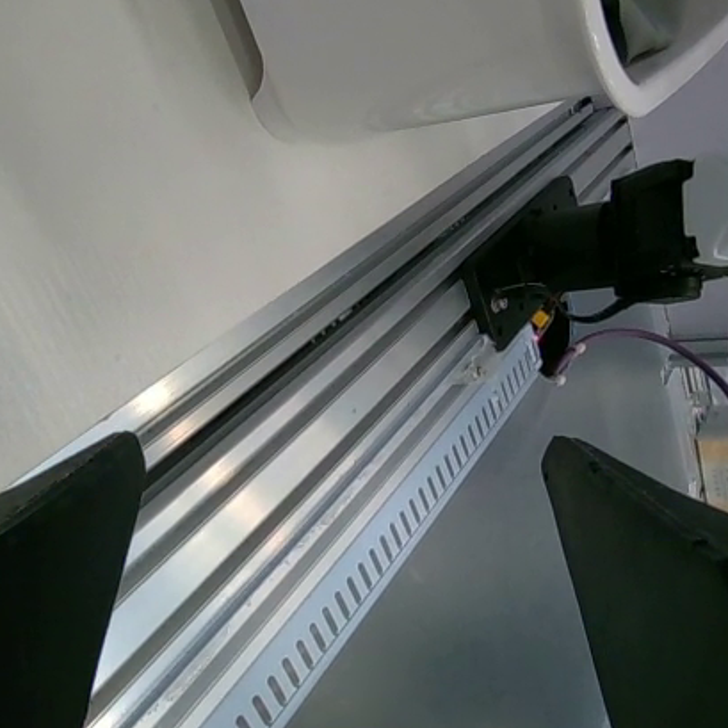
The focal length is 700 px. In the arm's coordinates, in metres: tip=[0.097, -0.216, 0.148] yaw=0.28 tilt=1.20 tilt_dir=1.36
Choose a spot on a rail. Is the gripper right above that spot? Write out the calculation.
Rail: at (355, 356)
Spot straight below the gripper: (32, 438)
Offset right in the picture ≈ 0.174 m
Offset up in the picture ≈ 0.045 m
Picture right, in the arm's axes = (cos(yaw), sin(yaw)) = (cos(0.28), sin(0.28)) = (0.961, 0.276)
Picture up, in the arm's axes = (-sin(yaw), cos(yaw)) = (-0.276, 0.961)
Move = offset right · picture right + offset up · picture up = 0.174 · (0.961, 0.276) + 0.045 · (-0.276, 0.961) = (0.155, 0.091) m
New position = tip + move = (0.097, -0.216) + (0.155, 0.091) = (0.252, -0.125) m
Distance to move = √(0.155² + 0.091²) = 0.180 m
Lined up (within 0.02 m)? 0.180 ≥ 0.02, so no
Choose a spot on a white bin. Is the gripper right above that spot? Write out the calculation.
White bin: at (408, 18)
Spot straight below the gripper: (32, 438)
Offset right in the picture ≈ 0.081 m
Offset up in the picture ≈ 0.157 m
Picture right, in the arm's axes = (cos(yaw), sin(yaw)) = (cos(0.28), sin(0.28)) = (0.961, 0.276)
Picture up, in the arm's axes = (-sin(yaw), cos(yaw)) = (-0.276, 0.961)
Move = offset right · picture right + offset up · picture up = 0.081 · (0.961, 0.276) + 0.157 · (-0.276, 0.961) = (0.035, 0.173) m
New position = tip + move = (0.097, -0.216) + (0.035, 0.173) = (0.132, -0.043) m
Distance to move = √(0.035² + 0.173²) = 0.177 m
Lined up (within 0.02 m)? 0.177 ≥ 0.02, so no
